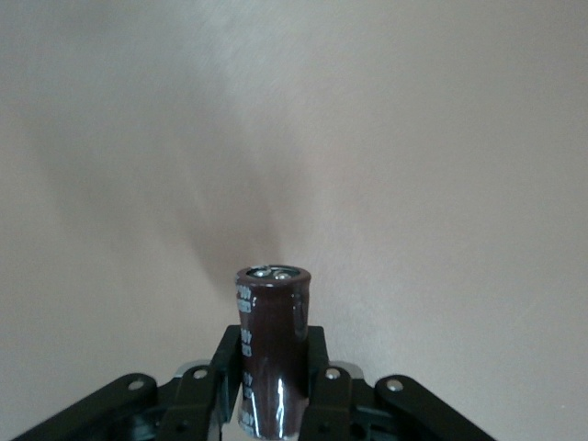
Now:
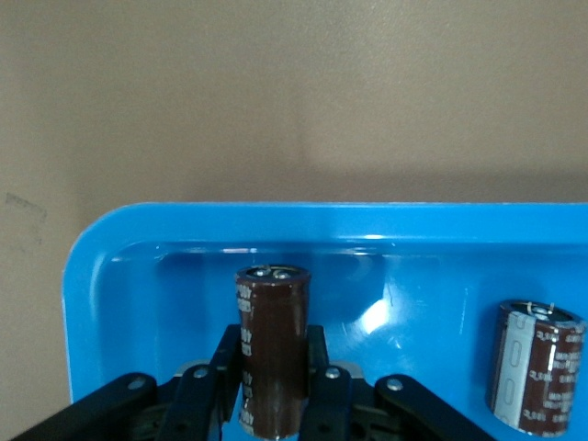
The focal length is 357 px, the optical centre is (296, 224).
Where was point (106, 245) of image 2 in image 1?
out of view
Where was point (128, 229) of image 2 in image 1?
out of view
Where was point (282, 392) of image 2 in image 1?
moved
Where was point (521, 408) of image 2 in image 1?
out of view
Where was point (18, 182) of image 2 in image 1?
out of view
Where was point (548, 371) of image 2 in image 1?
out of view
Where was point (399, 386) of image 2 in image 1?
on the gripper
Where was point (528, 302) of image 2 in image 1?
out of view
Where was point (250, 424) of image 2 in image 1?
moved
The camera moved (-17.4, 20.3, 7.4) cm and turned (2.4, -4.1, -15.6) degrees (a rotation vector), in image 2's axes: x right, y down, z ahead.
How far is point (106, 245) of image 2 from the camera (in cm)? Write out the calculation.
Same point in image 1: out of view, so can't triangulate
Estimated depth: about 12.8 cm
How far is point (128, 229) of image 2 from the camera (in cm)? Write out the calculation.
Same point in image 1: out of view, so can't triangulate
Estimated depth: about 12.6 cm
